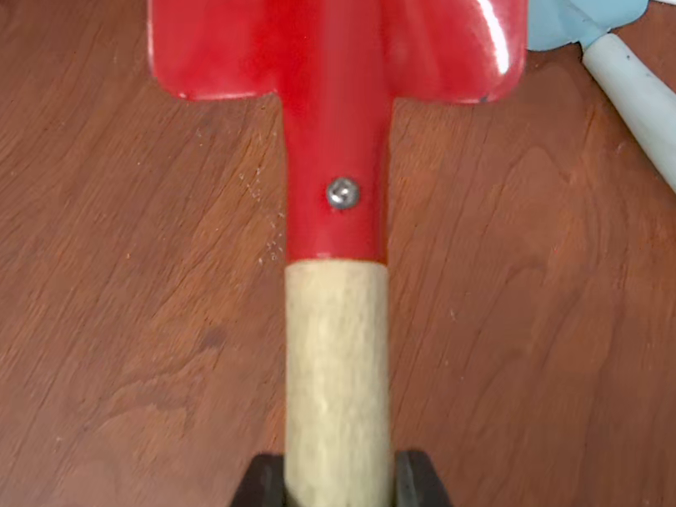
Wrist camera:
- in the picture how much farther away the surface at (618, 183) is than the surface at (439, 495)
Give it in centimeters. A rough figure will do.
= 15
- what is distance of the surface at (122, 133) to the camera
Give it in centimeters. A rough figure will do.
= 26
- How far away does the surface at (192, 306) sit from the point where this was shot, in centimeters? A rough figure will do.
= 23
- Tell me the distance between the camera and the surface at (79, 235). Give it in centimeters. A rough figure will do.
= 25
